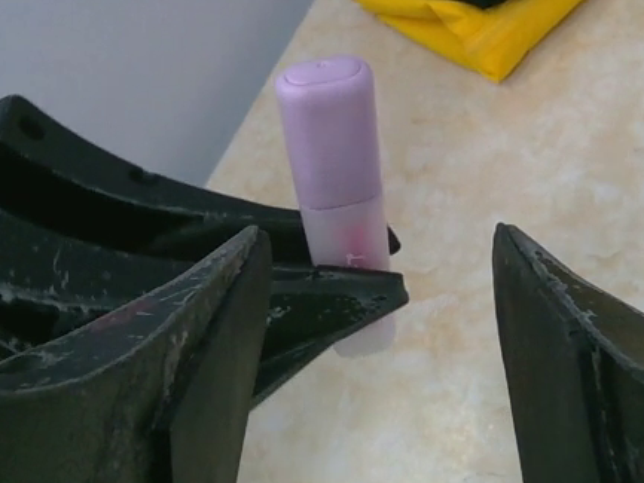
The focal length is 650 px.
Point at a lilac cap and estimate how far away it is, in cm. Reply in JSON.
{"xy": [326, 97], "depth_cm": 15.4}
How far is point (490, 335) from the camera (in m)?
0.479
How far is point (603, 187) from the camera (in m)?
0.495
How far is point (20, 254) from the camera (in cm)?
14.3
